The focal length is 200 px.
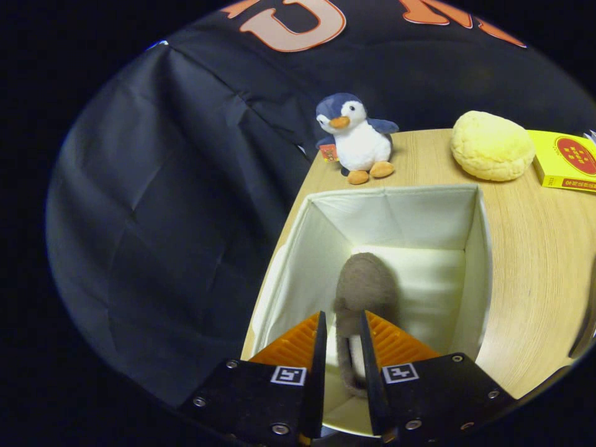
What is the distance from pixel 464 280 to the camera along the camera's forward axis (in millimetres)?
194

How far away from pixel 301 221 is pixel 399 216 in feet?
0.371

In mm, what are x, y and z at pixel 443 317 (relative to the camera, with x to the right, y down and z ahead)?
(188, 148, 194)

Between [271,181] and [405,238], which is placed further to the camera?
[271,181]

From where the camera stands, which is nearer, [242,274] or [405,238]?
[405,238]

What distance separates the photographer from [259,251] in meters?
0.826

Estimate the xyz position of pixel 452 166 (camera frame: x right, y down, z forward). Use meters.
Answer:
(0.303, -0.140, 0.311)

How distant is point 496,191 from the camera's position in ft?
0.744

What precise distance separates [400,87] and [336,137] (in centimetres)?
29.6

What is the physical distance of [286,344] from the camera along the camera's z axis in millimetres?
94

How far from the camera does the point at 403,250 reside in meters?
0.281

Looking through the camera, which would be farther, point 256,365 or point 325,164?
point 325,164

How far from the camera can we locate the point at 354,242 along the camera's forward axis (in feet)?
1.039

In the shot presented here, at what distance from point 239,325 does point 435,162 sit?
0.912 metres

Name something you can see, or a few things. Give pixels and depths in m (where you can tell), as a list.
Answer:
- open white fabric storage box (476, 260)
- grey-brown shoe (365, 287)
- yellow round cushion (490, 145): 0.185 m
- yellow book (572, 163)
- plush penguin (359, 138): 0.360 m

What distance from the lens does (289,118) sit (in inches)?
28.00

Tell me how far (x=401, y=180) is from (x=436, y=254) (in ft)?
0.700

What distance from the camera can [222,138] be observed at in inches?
27.35
